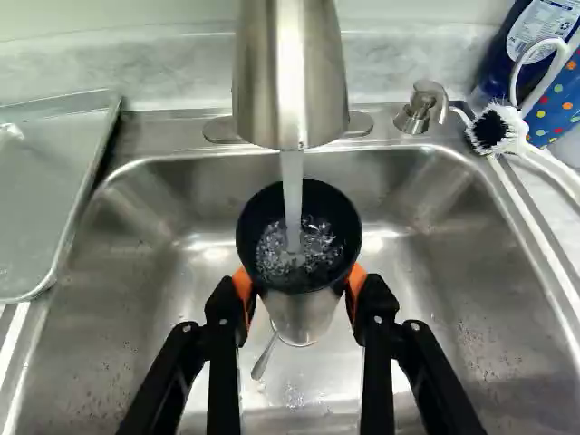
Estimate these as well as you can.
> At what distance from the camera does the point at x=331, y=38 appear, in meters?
Around 0.084 m.
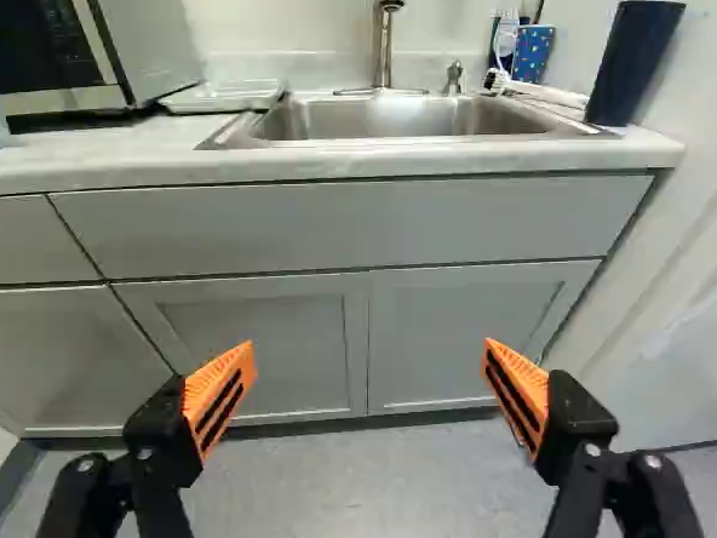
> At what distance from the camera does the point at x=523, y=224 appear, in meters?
Around 0.490 m.
